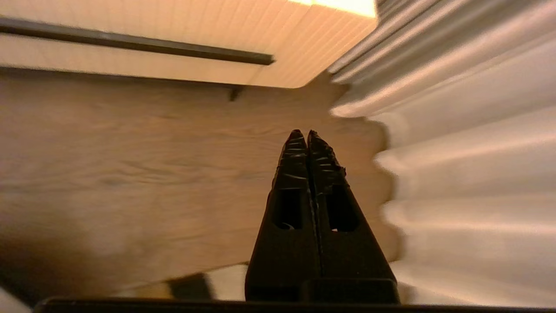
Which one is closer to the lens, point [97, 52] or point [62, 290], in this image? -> point [97, 52]
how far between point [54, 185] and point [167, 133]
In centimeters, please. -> about 25.2 cm
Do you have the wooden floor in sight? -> yes
